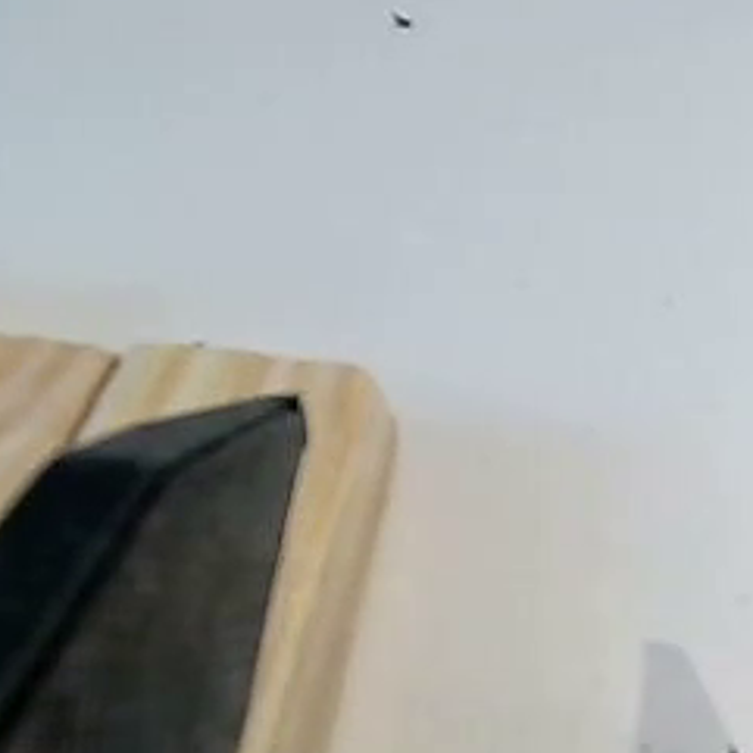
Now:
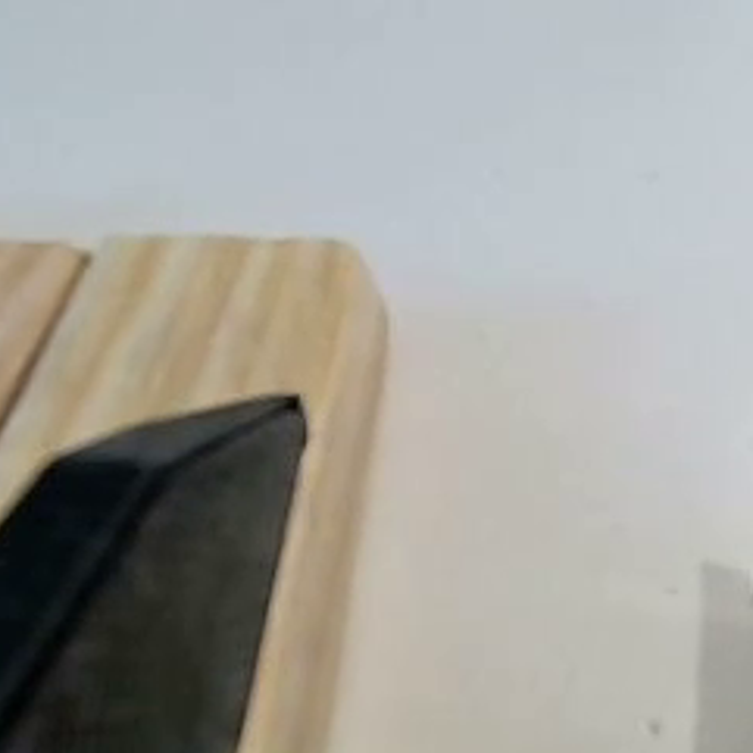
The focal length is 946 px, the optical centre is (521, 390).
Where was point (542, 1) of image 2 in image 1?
[580, 104]
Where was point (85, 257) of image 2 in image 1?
[115, 362]
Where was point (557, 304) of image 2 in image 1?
[563, 429]
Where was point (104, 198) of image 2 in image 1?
[142, 278]
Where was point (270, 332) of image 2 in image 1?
hidden
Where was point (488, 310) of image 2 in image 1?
[495, 430]
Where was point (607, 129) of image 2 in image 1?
[630, 246]
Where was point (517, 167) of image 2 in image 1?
[538, 279]
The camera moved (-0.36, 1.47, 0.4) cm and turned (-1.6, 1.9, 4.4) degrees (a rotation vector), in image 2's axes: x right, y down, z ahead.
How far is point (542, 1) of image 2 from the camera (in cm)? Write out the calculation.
In image 1: (580, 104)
Lens distortion: small
Without the rotation = (580, 104) rotated by (1.6, -1.9, -4.4) degrees = (526, 73)
Shift in y = 73 - 1 = 72 px
Pixels from centre = 73 - 390 = -317 px
Depth = (focal length · move down - pixels from centre · move ahead) / shift = (946 · 1.47 - (-317) · 0.4) / 72 = (1390.62 - (-126.8)) / 72 = 1517.42 / 72 = 21.1 cm
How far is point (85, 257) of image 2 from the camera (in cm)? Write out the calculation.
In image 1: (115, 362)
Lens distortion: small
Without the rotation = (115, 362) rotated by (1.6, -1.9, -4.4) degrees = (75, 368)
Shift in y = 368 - 257 = 111 px
Pixels from centre = 368 - 390 = -22 px
Depth = (focal length · move down - pixels from centre · move ahead) / shift = (946 · 1.47 - (-22) · 0.4) / 111 = (1390.62 - (-8.8)) / 111 = 1399.42 / 111 = 12.6 cm
